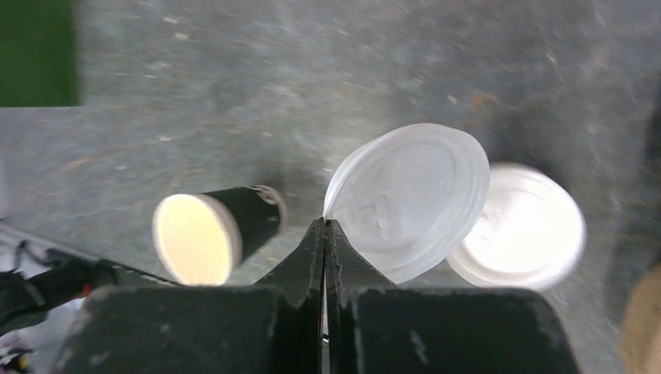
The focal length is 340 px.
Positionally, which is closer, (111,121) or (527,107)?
(527,107)

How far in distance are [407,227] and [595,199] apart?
0.19 metres

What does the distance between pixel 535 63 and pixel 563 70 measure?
0.02m

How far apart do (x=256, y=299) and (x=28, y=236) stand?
2.806 ft

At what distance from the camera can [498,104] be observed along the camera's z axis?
0.874 feet

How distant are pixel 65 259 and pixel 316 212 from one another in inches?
20.62

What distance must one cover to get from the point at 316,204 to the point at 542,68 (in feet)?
0.76

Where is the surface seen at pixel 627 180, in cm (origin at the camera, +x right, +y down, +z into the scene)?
(21.6, -0.6, 24.1)

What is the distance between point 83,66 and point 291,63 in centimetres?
35.0

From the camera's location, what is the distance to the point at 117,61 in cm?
44.5

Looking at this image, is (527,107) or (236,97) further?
(236,97)

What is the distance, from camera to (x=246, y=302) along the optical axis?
0.107 feet

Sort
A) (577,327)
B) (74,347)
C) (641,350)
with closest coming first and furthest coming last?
(74,347) → (641,350) → (577,327)

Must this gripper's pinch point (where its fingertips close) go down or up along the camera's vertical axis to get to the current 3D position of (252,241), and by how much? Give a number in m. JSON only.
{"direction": "down", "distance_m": 0.031}

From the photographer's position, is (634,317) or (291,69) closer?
(634,317)

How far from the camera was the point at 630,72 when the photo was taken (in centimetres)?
22.8

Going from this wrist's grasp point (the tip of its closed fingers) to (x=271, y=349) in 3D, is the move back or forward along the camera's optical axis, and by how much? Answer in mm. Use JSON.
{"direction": "back", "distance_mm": 118}

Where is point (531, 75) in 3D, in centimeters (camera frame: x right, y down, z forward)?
(15.3, -8.6, 25.3)

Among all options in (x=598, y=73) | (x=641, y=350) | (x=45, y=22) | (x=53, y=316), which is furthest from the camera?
(x=53, y=316)

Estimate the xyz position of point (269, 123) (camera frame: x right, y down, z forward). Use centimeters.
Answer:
(-6.4, -7.0, 36.2)

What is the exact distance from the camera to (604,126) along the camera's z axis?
0.789 feet

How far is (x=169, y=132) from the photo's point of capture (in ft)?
1.41

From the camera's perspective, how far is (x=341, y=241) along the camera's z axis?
11.3 centimetres

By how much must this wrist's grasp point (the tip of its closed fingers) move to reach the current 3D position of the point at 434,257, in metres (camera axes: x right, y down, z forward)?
(0.055, 0.019, 0.022)

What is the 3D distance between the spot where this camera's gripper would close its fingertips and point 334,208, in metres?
0.009

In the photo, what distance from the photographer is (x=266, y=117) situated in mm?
362

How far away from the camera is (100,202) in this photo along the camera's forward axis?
20.88 inches
